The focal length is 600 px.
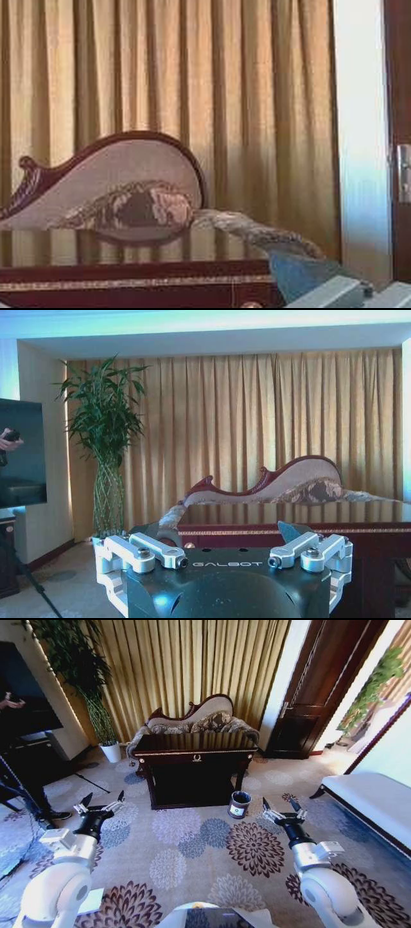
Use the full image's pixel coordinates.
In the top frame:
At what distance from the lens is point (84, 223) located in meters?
2.37

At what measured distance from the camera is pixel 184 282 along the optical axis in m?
1.10

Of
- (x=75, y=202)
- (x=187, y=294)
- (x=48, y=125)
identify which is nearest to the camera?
(x=187, y=294)

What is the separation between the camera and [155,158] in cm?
267.4

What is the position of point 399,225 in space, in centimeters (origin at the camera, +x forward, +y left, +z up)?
(260.7, -77.8, -28.7)

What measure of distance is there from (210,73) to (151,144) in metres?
0.82

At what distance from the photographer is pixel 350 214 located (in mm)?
3009

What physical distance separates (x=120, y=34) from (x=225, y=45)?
594 millimetres

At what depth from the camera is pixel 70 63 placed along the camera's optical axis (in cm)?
310.0

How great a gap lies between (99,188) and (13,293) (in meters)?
1.55

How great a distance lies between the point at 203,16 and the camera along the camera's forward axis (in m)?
3.36

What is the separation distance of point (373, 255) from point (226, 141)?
1.00 m

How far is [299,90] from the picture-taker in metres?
3.50

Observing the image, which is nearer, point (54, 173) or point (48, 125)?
point (54, 173)

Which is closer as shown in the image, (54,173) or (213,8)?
(54,173)

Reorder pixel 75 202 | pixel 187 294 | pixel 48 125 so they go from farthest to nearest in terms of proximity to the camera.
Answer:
1. pixel 48 125
2. pixel 75 202
3. pixel 187 294

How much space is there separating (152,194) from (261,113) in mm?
1197

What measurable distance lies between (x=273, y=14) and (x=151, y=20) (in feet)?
2.34

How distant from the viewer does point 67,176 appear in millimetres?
2629

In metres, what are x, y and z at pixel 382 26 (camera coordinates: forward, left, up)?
(2.620, -0.732, 0.538)

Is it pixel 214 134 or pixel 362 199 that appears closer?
pixel 362 199

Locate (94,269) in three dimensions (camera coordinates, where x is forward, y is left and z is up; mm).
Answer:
(1057, 198, -207)

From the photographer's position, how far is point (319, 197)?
353.9cm
